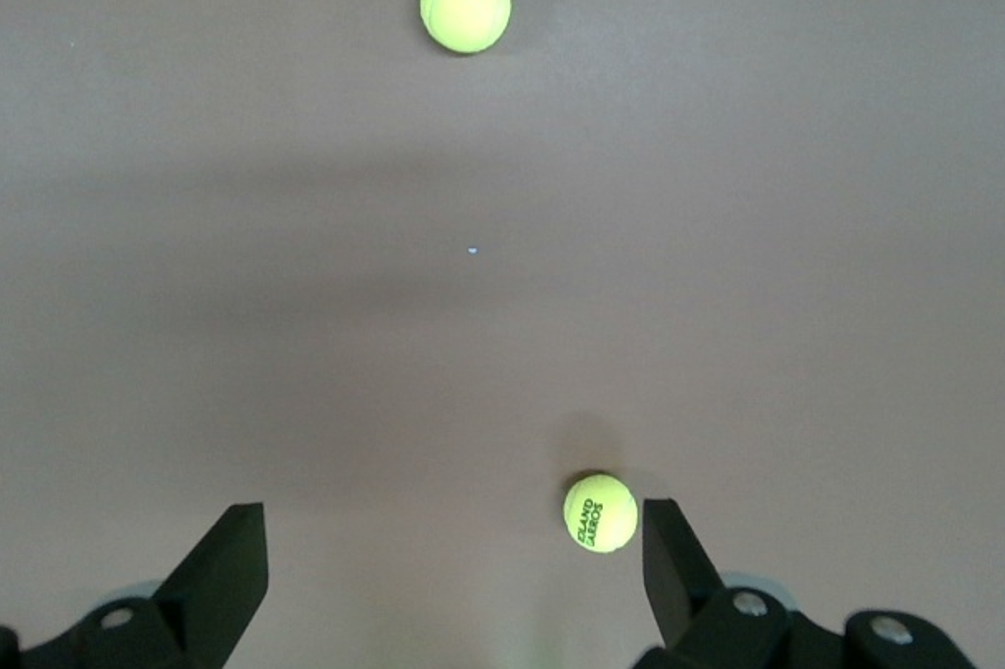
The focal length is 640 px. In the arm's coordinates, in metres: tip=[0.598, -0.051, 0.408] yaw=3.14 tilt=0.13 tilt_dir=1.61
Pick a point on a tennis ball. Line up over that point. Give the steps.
Tennis ball: at (466, 0)
Going straight down, the gripper lands at: (476, 230)
Error right in the image ≈ -0.003 m
Error up in the image ≈ 0.178 m
Image right, in the arm's axes = (cos(yaw), sin(yaw)) = (cos(3.14), sin(3.14)) = (-1.000, 0.002)
Image up, in the arm's axes = (-sin(yaw), cos(yaw)) = (-0.002, -1.000)
Move = error right × image right + error up × image up = -0.003 × (-1.000, 0.002) + 0.178 × (-0.002, -1.000) = (0.003, -0.178) m
New position = tip + move = (0.598, -0.051) + (0.003, -0.178) = (0.601, -0.229) m
Length of the move = √(0.003² + (-0.178)²) = 0.178 m
Already lined up (within 0.02 m)? 0.178 ≥ 0.02, so no
